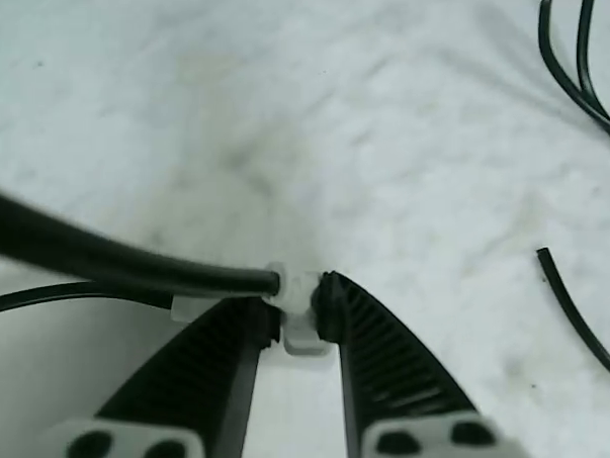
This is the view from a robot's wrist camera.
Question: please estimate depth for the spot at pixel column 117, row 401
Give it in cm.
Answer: about 8.5 centimetres

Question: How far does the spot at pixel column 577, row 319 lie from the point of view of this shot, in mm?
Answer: about 149 millimetres

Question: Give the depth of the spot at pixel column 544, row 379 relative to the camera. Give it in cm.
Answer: about 14.5 centimetres

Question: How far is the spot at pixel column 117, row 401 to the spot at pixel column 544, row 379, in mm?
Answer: about 128 millimetres

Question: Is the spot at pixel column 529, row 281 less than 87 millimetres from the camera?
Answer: no

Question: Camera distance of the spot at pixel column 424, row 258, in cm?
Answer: about 14.9 centimetres

